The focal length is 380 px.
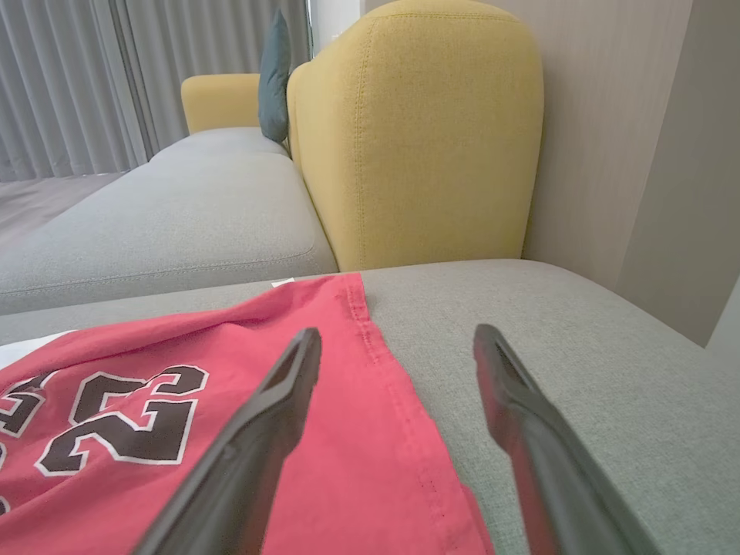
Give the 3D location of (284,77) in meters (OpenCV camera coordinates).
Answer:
(-0.359, -0.840, 1.688)

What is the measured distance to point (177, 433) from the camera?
0.696 feet

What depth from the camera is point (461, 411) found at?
0.781ft

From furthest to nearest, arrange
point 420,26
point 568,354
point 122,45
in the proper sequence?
point 122,45
point 420,26
point 568,354

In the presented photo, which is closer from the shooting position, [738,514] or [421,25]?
[738,514]

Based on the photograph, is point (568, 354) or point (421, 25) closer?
point (568, 354)

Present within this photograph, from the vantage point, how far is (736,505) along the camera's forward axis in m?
0.173

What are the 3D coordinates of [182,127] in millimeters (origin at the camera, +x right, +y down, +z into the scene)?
(-1544, -1232, 3314)

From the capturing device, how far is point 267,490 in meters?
0.071

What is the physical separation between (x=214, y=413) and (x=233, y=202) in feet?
2.143

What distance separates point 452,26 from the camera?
0.496 metres

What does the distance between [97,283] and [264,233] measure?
0.252 m

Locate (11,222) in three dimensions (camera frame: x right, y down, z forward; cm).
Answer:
(-190.5, -29.2, 209.1)

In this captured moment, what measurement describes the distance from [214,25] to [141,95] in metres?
0.793

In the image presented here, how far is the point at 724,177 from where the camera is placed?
45.4cm

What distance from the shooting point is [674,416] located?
22.9cm

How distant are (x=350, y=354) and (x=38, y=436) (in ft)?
0.614

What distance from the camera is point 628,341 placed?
31.0cm

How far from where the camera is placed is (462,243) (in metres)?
0.600

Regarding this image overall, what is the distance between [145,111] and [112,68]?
33.8cm

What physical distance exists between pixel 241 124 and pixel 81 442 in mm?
2713

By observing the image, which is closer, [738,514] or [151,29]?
[738,514]

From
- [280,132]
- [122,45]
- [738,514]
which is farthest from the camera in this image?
[122,45]
